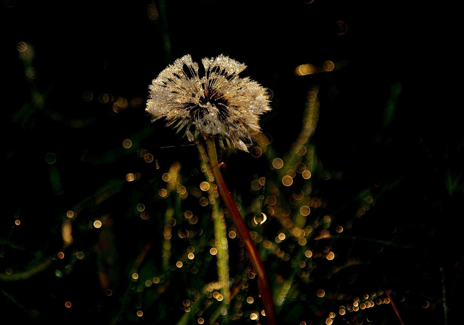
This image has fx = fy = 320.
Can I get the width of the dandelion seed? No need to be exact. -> About 0.04 m.
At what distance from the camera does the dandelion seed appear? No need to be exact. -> About 0.10 m.
